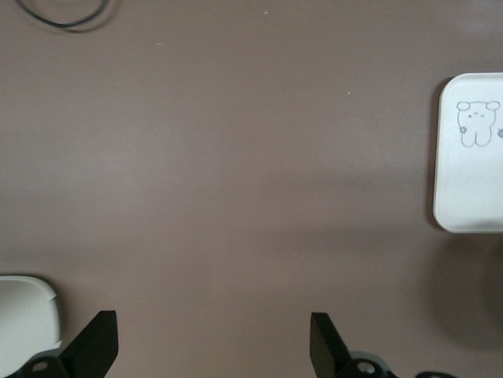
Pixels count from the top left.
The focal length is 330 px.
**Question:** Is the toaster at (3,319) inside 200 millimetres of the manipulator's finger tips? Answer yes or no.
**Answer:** No

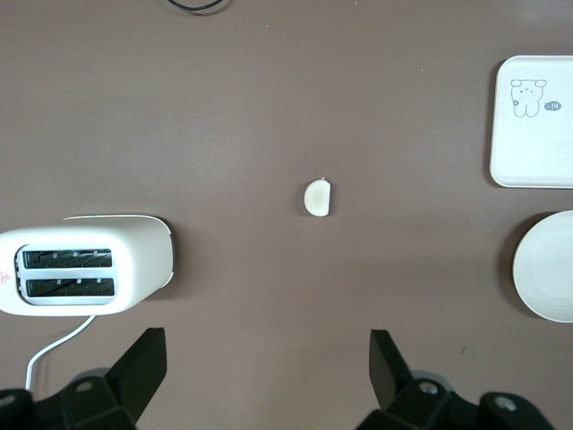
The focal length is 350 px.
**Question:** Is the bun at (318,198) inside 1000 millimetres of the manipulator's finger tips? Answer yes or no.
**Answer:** Yes

